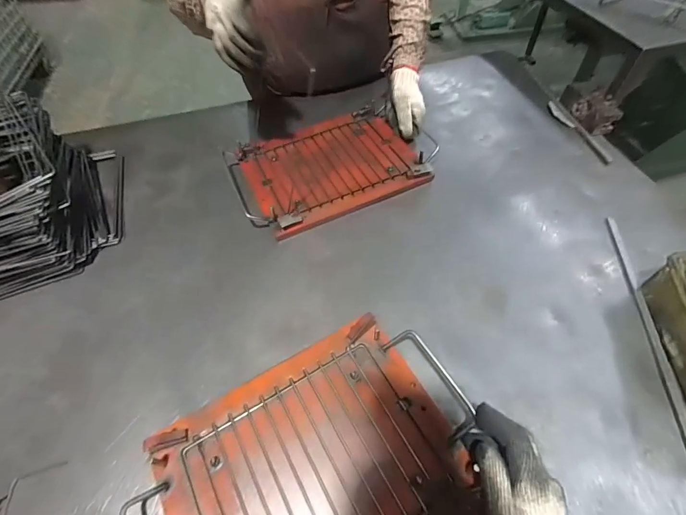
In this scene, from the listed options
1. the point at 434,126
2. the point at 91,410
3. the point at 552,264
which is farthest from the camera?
the point at 434,126

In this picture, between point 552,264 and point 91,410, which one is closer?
point 91,410

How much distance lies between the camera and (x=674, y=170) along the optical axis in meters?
1.590

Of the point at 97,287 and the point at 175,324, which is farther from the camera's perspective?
the point at 97,287

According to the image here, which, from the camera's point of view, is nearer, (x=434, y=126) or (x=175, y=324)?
(x=175, y=324)

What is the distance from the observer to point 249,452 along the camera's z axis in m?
0.410

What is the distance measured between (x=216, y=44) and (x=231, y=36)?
0.039 metres

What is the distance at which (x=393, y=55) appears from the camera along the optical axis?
0.696 meters

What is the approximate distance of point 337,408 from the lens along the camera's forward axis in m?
0.435

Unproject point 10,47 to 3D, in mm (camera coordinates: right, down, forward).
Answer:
(-1781, -1123, 1954)

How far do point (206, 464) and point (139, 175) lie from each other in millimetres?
548

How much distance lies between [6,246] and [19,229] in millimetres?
32

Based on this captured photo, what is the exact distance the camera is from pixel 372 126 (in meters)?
0.739

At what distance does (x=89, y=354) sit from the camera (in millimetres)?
494

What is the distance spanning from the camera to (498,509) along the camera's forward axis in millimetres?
334

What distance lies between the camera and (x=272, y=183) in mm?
653

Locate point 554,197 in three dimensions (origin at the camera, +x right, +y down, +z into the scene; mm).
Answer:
(372, -106, 641)

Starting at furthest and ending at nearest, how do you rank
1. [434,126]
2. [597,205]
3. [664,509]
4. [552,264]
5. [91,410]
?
1. [434,126]
2. [597,205]
3. [552,264]
4. [91,410]
5. [664,509]

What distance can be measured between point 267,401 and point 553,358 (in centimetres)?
36.6

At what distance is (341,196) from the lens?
63.7 cm

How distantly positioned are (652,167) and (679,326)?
64.64 inches

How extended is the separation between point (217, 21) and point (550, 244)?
1.960ft

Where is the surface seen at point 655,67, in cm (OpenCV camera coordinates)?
(130.7, -79.1, 152.4)
